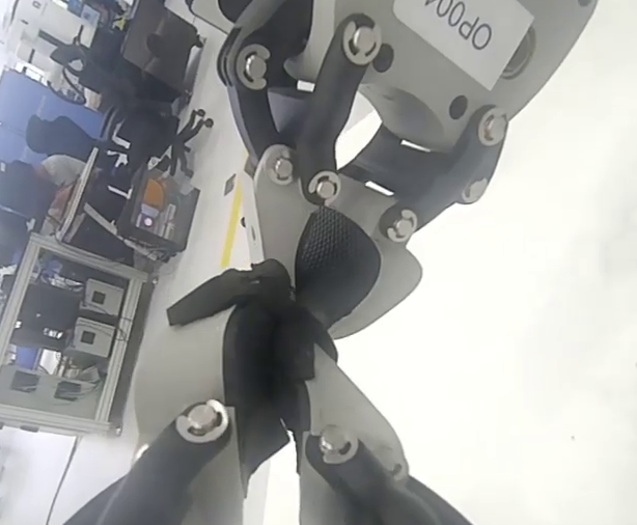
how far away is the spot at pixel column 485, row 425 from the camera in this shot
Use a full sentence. From the look of it, the spot at pixel column 485, row 425 is 1.2 ft from the camera.
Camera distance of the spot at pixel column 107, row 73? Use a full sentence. Relative to the camera, the spot at pixel column 107, row 73 sits at a depth of 12.4 ft.
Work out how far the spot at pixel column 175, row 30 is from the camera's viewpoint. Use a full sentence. From the viewpoint of this photo, the spot at pixel column 175, row 30 is 13.9 ft away.
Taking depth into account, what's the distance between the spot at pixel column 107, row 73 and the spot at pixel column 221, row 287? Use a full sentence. The actual distance between the spot at pixel column 107, row 73 and the spot at pixel column 221, row 287 is close to 14.1 ft.
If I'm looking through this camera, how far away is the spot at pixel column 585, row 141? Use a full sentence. From where the picture was taken, the spot at pixel column 585, row 141 is about 1.4 ft away.
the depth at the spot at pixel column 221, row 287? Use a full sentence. Relative to the camera, the spot at pixel column 221, row 287 sits at a depth of 0.4 ft.
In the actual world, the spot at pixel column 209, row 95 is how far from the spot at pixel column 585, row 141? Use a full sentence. Measured in 3D, the distance from the spot at pixel column 209, row 95 to the spot at pixel column 585, row 141 is 12.2 ft.
